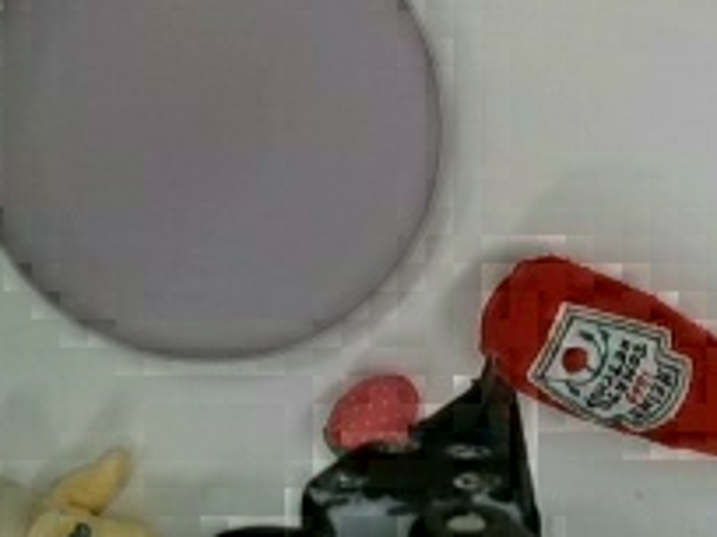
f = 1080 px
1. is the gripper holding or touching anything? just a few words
maybe touching the red bottle-shaped thing
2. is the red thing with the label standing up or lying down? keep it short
lying down
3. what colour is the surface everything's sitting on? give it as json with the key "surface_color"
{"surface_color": "white"}
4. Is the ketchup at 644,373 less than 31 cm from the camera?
nope
